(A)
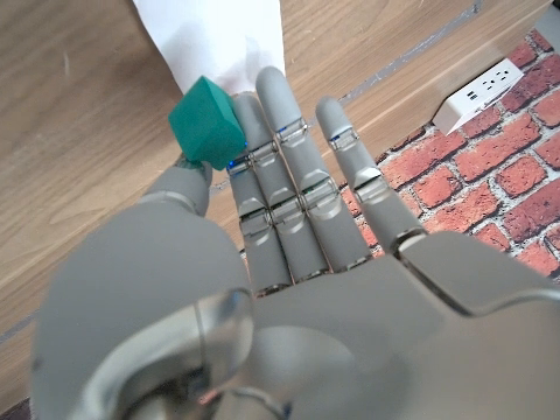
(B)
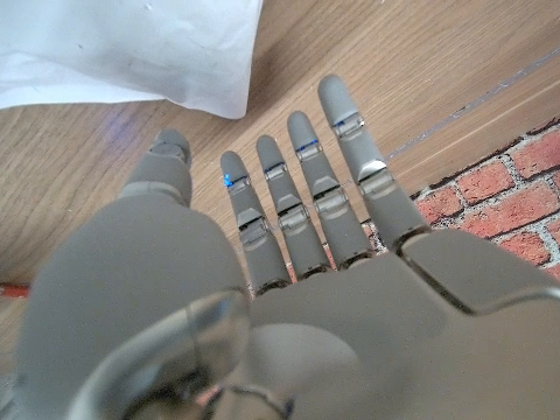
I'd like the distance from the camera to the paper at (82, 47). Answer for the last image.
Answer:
129 mm.
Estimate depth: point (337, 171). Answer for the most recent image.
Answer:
340 mm.
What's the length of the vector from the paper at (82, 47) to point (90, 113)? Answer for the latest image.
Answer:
41 mm.
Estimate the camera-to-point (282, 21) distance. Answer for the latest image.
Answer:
152 mm.
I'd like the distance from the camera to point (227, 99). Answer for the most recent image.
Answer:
181 mm.
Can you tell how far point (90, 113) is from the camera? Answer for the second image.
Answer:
160 mm.
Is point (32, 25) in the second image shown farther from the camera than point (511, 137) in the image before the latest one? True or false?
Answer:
False.
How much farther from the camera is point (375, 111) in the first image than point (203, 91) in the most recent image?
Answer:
200 mm.
